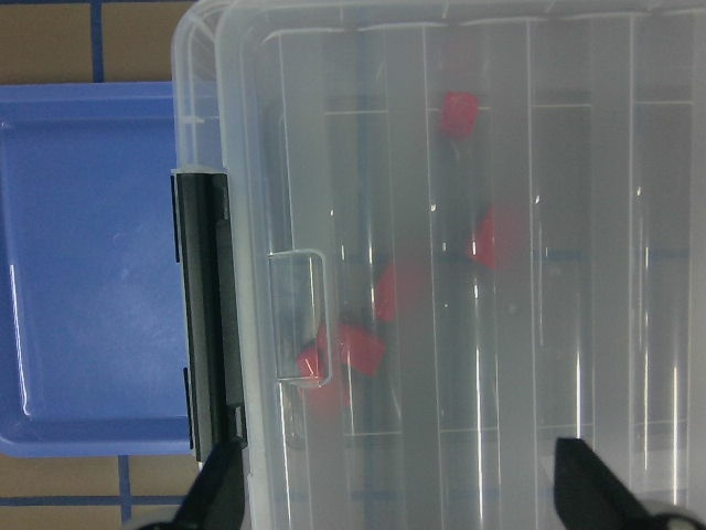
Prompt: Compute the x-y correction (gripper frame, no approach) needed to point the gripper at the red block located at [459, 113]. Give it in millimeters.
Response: 49 mm right; 133 mm up.

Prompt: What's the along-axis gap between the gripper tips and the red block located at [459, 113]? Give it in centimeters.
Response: 16.5 cm.

